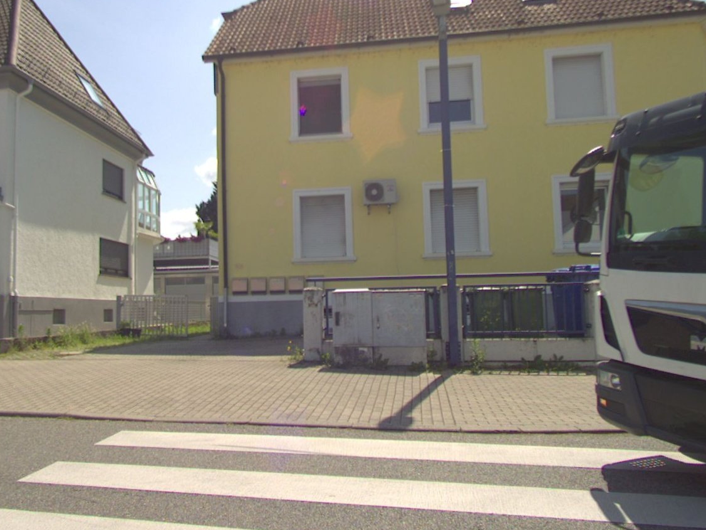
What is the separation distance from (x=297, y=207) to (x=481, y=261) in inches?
182

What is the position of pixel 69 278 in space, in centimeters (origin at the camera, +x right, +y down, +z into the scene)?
(-934, 46, 1959)

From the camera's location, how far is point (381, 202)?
1521cm

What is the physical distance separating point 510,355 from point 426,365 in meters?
1.29

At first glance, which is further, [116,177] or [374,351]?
[116,177]

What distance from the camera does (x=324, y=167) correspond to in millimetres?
15822

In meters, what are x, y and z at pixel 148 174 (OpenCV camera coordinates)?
(-9.26, -4.01, 27.45)

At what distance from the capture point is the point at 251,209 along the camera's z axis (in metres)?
15.8

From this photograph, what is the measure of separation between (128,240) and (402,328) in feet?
58.5

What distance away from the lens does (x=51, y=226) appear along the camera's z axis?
18.5 metres

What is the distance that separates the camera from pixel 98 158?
2196 centimetres

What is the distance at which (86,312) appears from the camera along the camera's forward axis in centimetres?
2052

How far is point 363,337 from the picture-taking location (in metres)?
9.64

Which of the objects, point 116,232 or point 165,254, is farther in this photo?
point 165,254

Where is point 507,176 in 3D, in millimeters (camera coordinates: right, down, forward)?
(3639, -2051, 15644)

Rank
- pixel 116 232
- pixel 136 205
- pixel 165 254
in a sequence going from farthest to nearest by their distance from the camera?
pixel 165 254
pixel 136 205
pixel 116 232

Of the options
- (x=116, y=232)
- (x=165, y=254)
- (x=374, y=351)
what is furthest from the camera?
(x=165, y=254)

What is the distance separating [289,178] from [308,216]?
42.1 inches

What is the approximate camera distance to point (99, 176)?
21.9m

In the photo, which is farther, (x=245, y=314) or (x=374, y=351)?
(x=245, y=314)

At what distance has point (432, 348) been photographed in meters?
9.89

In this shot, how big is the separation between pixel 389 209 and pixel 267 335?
429cm

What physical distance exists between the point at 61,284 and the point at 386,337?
1364cm
